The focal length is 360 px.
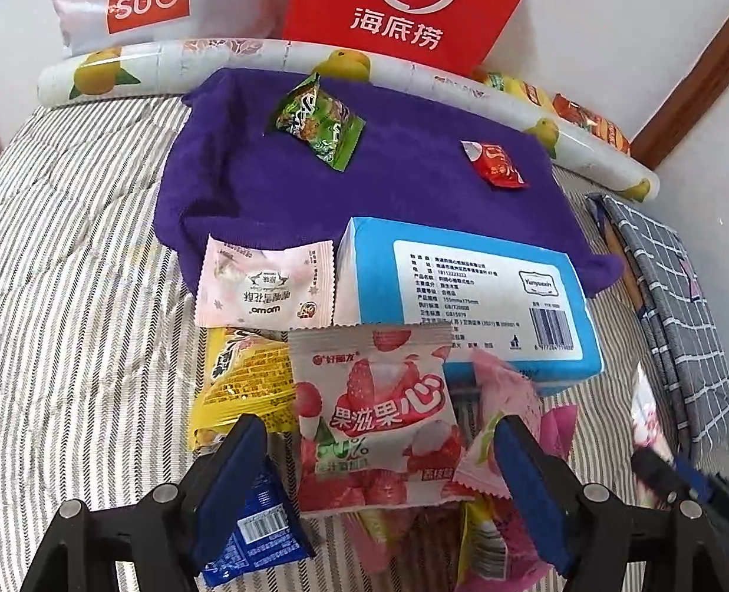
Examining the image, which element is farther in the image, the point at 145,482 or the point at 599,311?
the point at 599,311

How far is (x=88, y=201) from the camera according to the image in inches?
8.25

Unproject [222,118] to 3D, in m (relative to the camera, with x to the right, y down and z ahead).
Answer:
(-0.108, -0.137, 0.237)

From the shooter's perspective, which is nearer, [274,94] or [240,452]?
[240,452]

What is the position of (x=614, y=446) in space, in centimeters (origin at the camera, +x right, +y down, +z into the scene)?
(20.5, 12.0, 22.6)

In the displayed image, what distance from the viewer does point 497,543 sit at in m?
0.109

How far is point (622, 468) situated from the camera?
21.7 centimetres

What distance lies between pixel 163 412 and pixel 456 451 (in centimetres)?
14.5

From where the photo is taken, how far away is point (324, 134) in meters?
0.264

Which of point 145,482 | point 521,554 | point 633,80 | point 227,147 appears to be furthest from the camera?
point 633,80

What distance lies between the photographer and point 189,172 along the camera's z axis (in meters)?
0.195

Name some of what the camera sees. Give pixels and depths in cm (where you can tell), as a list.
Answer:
- rolled fruit-print mat (150, 66): 24.6 cm
- striped bedspread (62, 328)
- blue tissue box (469, 298): 17.5 cm
- purple towel (374, 192): 27.9 cm
- red packet (495, 166): 32.8 cm
- yellow packet (244, 381): 14.3 cm

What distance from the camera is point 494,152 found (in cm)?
33.4

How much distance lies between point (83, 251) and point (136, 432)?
130 mm

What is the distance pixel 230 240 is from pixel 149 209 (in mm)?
98

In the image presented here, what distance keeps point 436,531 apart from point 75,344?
0.233 metres

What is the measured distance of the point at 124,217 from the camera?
0.211 meters

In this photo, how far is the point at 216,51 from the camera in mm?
258
